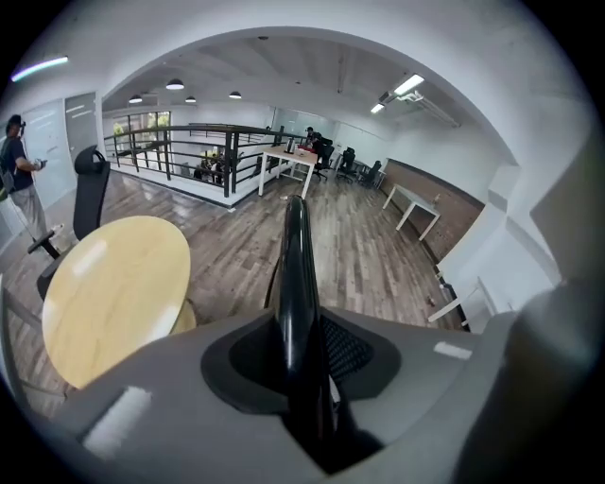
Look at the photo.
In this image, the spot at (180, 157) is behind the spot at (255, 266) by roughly 0.87 metres.
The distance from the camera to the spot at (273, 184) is 2.78 metres.
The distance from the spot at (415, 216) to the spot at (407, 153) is 2.49 metres.
